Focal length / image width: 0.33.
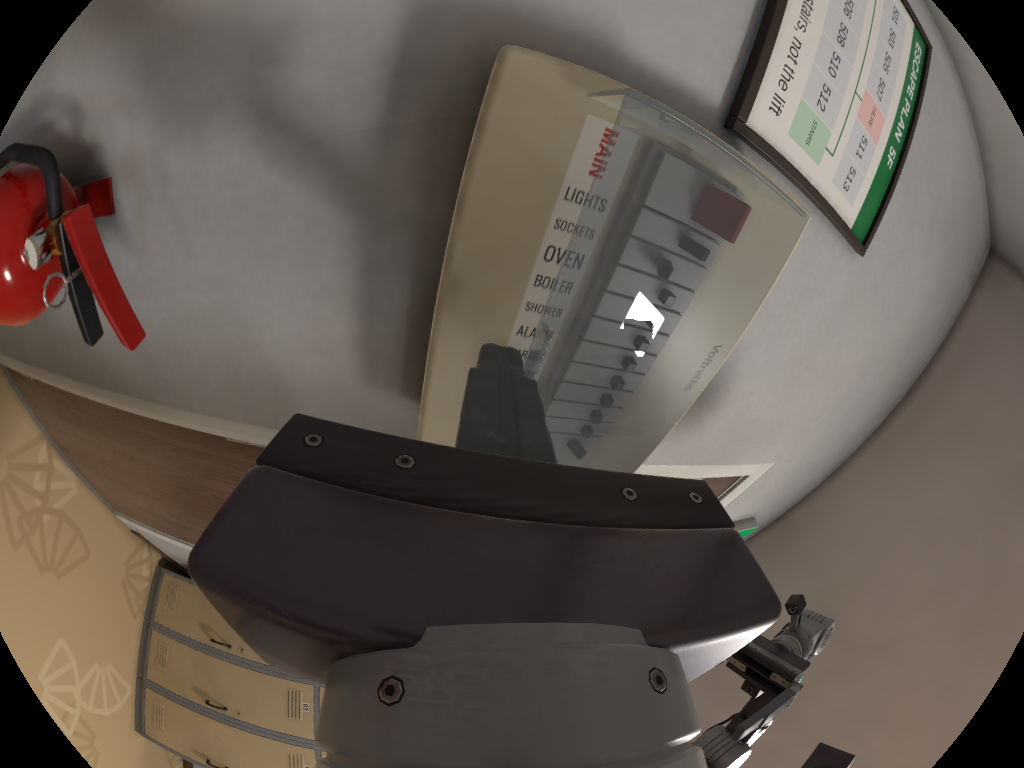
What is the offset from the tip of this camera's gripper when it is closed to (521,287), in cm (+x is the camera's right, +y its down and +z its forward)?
(1.4, -4.7, 1.0)

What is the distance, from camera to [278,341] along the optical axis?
27.8 centimetres

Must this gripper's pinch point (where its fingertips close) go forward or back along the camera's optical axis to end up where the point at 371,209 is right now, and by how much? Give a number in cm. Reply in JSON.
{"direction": "forward", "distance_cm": 2.9}

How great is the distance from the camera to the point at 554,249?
0.590 feet

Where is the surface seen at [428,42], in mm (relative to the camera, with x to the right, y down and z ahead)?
(-53, -219, 137)

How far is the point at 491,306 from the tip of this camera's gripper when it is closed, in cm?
4.0

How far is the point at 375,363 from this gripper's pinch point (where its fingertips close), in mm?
177

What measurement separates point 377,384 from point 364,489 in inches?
11.63

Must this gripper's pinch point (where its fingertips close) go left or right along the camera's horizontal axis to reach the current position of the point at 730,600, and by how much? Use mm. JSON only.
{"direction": "right", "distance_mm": 49}

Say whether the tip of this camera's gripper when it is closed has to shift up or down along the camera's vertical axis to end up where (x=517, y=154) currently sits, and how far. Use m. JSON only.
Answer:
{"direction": "up", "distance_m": 0.103}

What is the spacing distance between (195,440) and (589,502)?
2.040 ft

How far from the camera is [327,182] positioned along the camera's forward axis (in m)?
0.19

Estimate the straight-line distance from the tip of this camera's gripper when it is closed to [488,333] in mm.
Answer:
38

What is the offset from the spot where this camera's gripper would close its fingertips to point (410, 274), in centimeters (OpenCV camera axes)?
(-7.3, -7.7, 7.1)

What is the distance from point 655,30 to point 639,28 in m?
0.01

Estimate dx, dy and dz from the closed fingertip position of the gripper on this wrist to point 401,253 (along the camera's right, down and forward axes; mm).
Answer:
(-77, -91, 57)

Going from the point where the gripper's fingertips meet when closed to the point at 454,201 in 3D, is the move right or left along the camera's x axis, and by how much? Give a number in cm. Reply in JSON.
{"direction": "left", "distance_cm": 3.3}

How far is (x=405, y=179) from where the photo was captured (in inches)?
8.02

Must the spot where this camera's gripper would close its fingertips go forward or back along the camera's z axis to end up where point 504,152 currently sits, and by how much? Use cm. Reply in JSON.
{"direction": "back", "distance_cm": 4.4}

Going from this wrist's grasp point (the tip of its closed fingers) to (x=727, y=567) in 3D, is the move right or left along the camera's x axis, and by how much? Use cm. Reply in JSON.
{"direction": "right", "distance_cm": 5.3}
